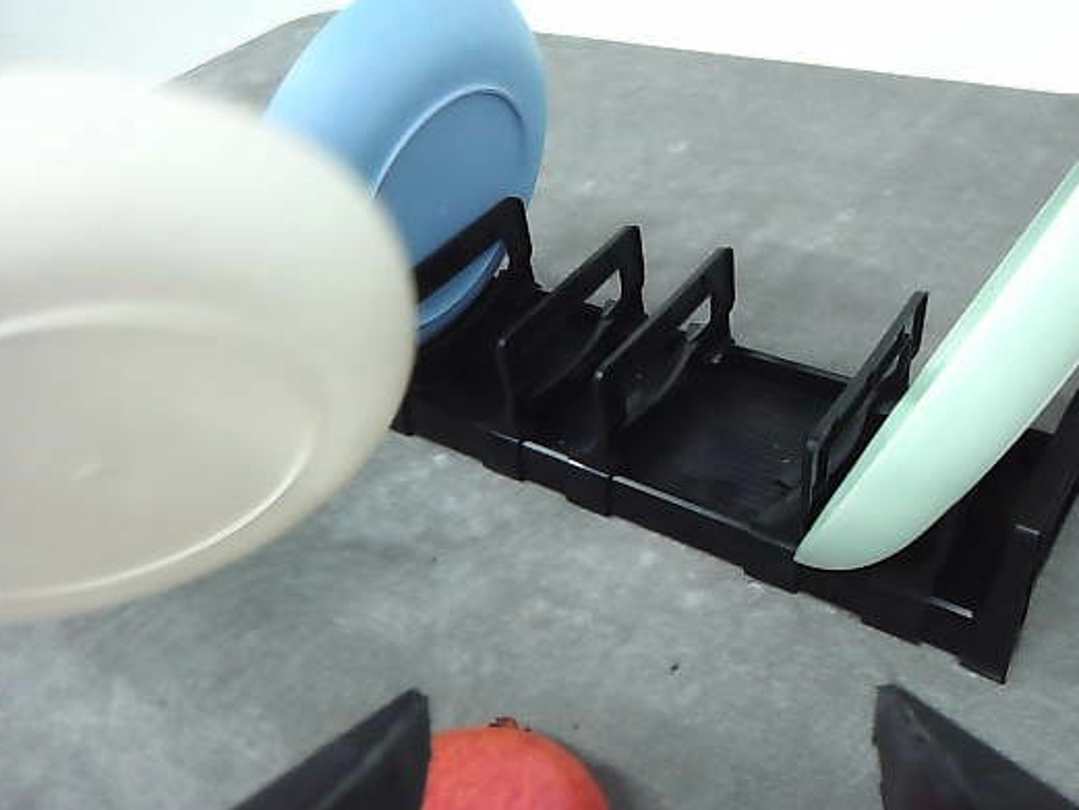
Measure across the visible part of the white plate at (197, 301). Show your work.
Real span: about 15.0 cm
Edges: (190, 98), (194, 577)
Apparent span = sqrt((194 - 190)^2 + (577 - 98)^2) = 479 px
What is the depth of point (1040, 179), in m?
0.57
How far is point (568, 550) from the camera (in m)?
0.41
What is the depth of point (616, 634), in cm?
37.1
